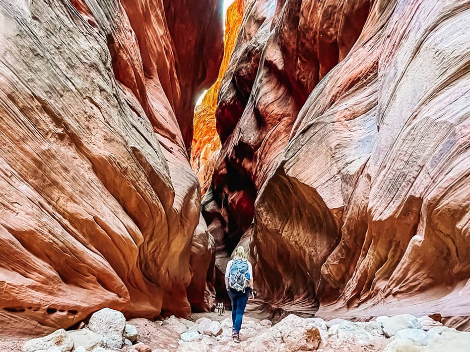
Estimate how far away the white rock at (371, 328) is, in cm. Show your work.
Edges: (362, 325), (381, 327)
Real size: about 17.4 cm
Size in the image = sqrt((381 - 362)^2 + (327 - 325)^2) = 19 px
Focal length: about 320 px
Distance from the camera = focal length * real size / size in the image = 320 * 17.4 / 19 = 293.1 cm
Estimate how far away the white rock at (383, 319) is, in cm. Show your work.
Edges: (375, 321), (389, 316)
Real size: about 13.7 cm
Size in the image = sqrt((389 - 375)^2 + (321 - 316)^2) = 15 px
Distance from the camera = focal length * real size / size in the image = 320 * 13.7 / 15 = 292.3 cm
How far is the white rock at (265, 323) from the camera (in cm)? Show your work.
Edges: (260, 321), (272, 325)
Real size: about 25.6 cm
Size in the image = sqrt((272 - 260)^2 + (325 - 321)^2) = 13 px
Distance from the camera = focal length * real size / size in the image = 320 * 25.6 / 13 = 630.2 cm
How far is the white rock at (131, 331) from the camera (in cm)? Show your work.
Edges: (131, 324), (131, 341)
Real size: about 18.4 cm
Size in the image = 341 - 324 = 17 px
Distance from the camera = focal length * real size / size in the image = 320 * 18.4 / 17 = 346.4 cm
